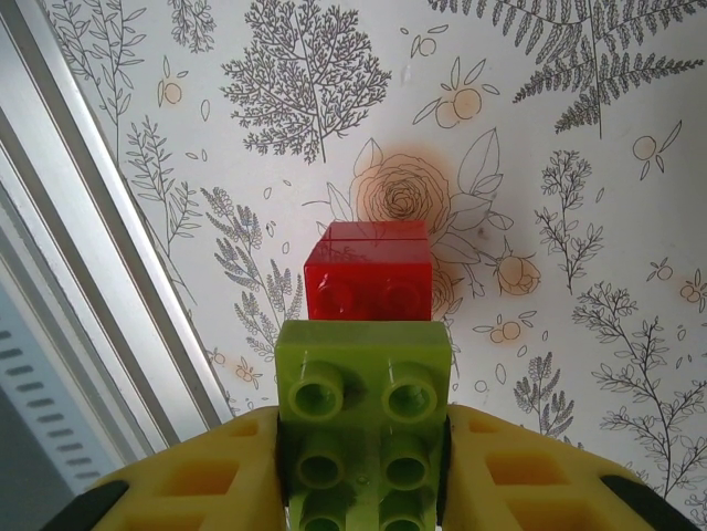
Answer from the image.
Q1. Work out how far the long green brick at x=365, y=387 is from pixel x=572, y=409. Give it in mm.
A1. 165

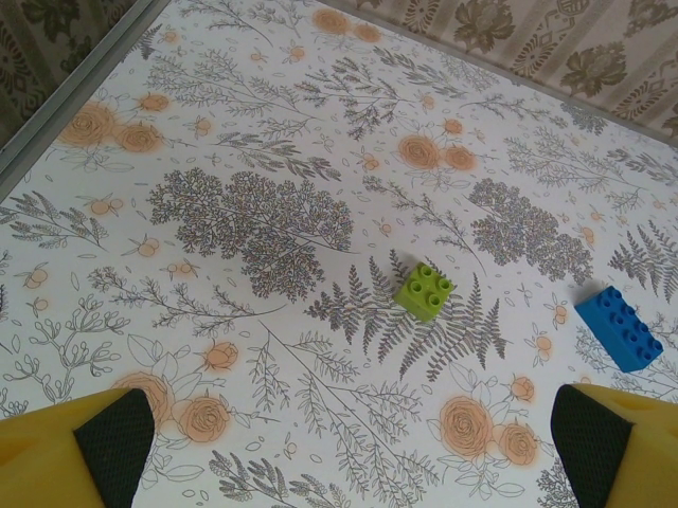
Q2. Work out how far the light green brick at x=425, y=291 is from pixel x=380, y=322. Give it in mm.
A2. 40

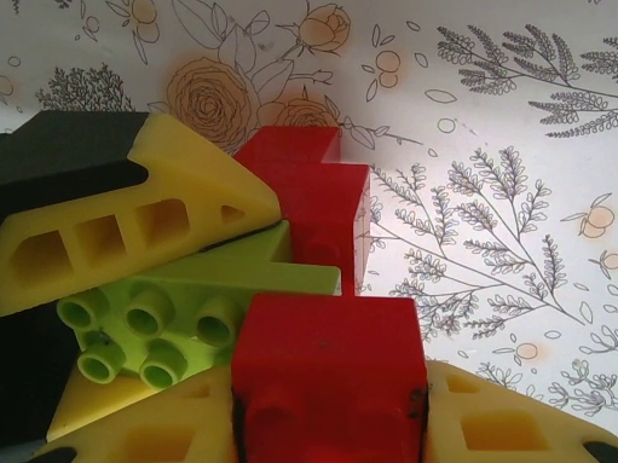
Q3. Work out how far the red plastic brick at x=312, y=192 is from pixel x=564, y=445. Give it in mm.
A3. 86

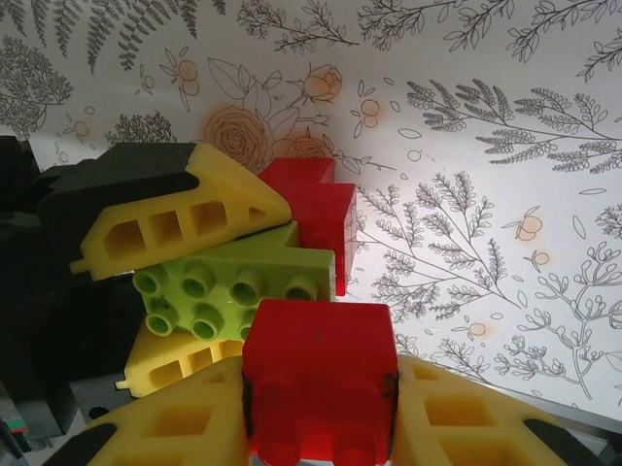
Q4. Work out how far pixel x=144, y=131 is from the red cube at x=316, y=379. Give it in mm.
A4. 192

